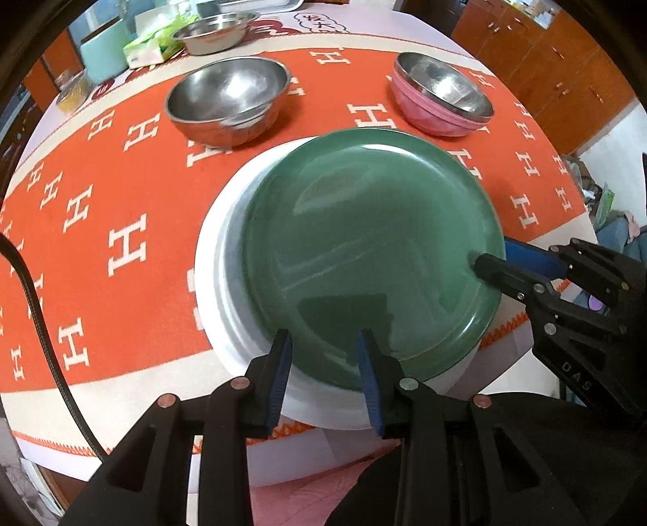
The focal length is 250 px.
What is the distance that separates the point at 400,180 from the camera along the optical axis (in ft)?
0.541

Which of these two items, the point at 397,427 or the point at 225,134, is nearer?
the point at 397,427

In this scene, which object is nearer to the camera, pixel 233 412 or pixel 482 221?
pixel 233 412

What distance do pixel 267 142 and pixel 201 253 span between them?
0.409 ft

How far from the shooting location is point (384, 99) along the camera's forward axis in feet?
0.798

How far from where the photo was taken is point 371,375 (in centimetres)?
8.7

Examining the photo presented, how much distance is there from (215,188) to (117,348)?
160 millimetres

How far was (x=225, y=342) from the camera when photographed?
0.474 ft

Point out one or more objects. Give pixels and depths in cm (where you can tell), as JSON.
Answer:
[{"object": "steel bowl", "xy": [228, 105], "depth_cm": 17.5}, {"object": "black cable", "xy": [44, 336]}, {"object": "green plate", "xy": [372, 251], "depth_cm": 15.7}, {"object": "larger white plate", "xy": [218, 307], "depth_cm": 14.9}]

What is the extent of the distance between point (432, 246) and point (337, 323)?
0.276ft

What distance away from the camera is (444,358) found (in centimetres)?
13.4

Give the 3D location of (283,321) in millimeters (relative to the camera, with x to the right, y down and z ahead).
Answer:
(-22, 28, 143)

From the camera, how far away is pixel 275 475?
0.140m

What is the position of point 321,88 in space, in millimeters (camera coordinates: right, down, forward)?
(-1, -221, 236)

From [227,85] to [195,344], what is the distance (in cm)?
22.6

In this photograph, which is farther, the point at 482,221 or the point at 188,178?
the point at 188,178

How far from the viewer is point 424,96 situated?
173mm

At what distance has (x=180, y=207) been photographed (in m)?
0.181
